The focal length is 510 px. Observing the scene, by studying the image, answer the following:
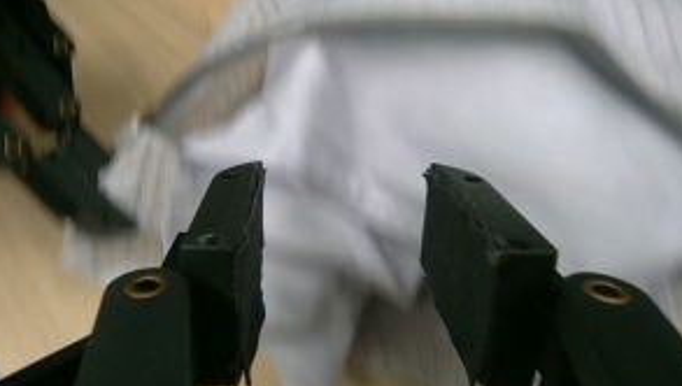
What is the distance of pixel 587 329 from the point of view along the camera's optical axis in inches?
2.49

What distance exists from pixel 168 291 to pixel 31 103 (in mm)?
123

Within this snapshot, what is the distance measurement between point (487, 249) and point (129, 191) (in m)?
0.12

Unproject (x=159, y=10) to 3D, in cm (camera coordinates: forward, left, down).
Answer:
(27.1, 10.2, -10.3)

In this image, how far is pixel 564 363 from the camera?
0.229 ft

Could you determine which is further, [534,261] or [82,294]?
[82,294]

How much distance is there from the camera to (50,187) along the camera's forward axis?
0.493 feet

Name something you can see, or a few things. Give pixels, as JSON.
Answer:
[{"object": "white garment", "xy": [455, 131]}]

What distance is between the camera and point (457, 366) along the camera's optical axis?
0.17 metres

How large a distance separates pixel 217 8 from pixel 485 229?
240 millimetres

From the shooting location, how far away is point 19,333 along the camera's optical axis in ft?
0.58

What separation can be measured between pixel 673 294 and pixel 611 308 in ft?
0.49

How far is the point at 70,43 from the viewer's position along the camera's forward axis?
0.16 metres

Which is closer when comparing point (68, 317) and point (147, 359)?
point (147, 359)

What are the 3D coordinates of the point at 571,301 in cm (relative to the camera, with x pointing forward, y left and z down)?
(6.9, -2.9, 1.4)

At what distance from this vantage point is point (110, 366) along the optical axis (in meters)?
0.05

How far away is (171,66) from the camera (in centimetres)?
24.9
